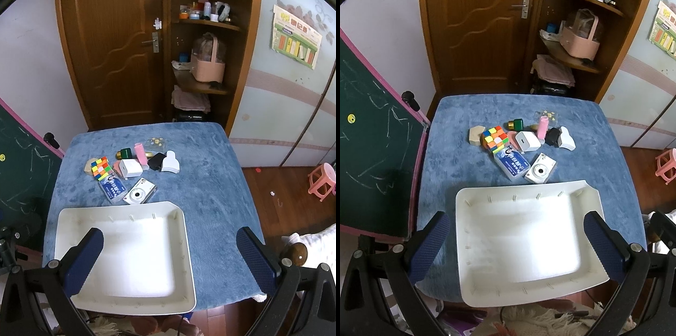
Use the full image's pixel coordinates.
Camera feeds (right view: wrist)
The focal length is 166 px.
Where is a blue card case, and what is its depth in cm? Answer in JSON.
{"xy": [513, 165], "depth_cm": 41.8}
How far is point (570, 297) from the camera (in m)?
0.800
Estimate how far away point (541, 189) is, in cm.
36.3
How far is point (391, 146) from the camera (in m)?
0.450
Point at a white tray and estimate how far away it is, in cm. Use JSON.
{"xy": [525, 192], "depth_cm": 37.0}
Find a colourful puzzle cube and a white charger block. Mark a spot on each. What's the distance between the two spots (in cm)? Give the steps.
Colourful puzzle cube: pixel (495, 140), depth ~ 42.3 cm
White charger block: pixel (527, 145), depth ~ 44.0 cm
Offset in the image plane ~ 8.6 cm
Depth offset = 44.0 - 42.3 = 1.7 cm
Total distance = sqrt(offset in the image plane**2 + depth offset**2) = sqrt(8.6**2 + 1.7**2) = 8.8 cm
